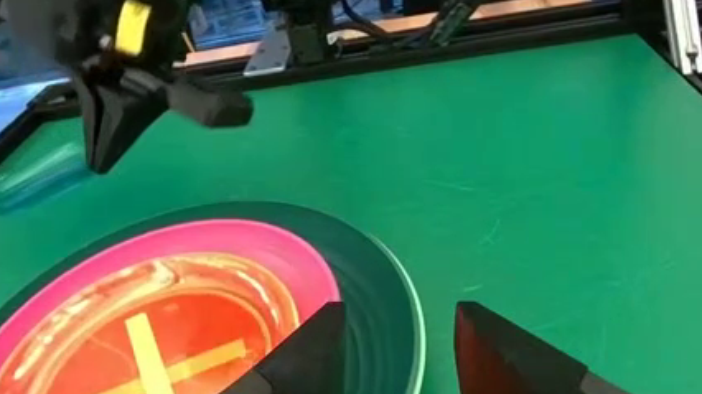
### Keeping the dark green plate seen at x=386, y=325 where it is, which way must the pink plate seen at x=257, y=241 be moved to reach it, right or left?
Right

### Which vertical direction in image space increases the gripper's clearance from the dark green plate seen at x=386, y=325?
Up

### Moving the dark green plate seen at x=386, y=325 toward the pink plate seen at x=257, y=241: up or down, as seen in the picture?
Up

